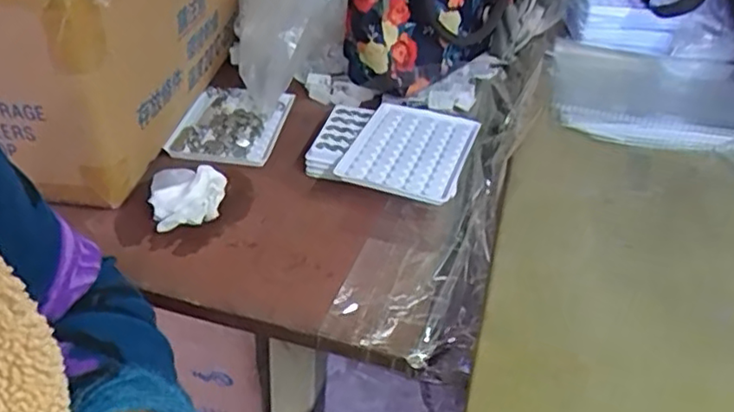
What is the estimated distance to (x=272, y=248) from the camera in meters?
0.48

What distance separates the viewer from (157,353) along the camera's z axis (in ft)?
1.08

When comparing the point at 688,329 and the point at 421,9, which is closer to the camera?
the point at 688,329

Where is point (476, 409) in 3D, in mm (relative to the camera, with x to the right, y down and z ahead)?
(55, 102, 328)

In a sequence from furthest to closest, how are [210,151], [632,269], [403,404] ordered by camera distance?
[403,404], [210,151], [632,269]

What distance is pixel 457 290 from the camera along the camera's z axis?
0.45 m

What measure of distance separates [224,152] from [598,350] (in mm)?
349

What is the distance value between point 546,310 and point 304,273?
0.549 ft

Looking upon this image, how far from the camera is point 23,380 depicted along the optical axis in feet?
0.73

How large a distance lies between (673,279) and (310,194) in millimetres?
280

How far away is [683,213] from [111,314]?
386 mm

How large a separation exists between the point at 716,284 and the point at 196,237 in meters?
0.36

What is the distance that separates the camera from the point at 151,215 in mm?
497

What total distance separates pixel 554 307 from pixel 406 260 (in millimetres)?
116

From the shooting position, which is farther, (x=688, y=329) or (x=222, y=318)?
(x=222, y=318)

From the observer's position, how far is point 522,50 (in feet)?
2.33

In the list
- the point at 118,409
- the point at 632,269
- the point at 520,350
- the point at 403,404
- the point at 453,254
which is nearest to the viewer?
the point at 118,409

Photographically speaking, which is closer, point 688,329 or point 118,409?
point 118,409

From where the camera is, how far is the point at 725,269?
1.393ft

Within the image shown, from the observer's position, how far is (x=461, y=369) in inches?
16.04

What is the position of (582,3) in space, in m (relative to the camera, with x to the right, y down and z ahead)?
(0.232, -0.219, 0.705)

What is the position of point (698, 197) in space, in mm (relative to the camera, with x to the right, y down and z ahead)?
(248, -6, 491)

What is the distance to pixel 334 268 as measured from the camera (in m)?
0.47
